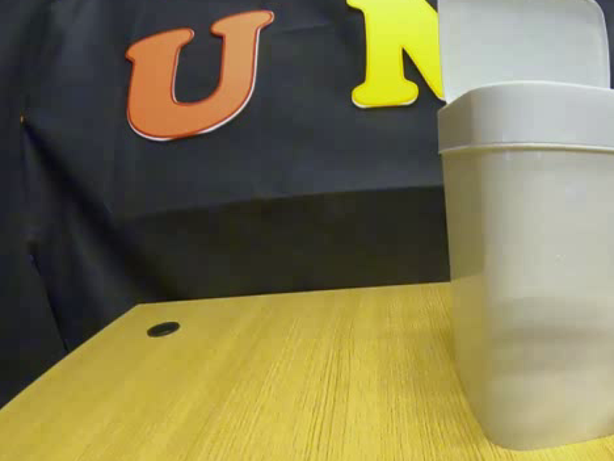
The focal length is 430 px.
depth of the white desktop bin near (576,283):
20.9 centimeters.
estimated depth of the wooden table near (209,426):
35.0 centimeters.
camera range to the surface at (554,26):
33.2 centimeters.
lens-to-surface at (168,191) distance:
75.1 centimeters.
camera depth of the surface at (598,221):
19.9 centimeters.
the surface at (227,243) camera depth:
74.9 centimeters.
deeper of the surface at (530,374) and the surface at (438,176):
The surface at (438,176).
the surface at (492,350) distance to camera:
24.2 centimeters.
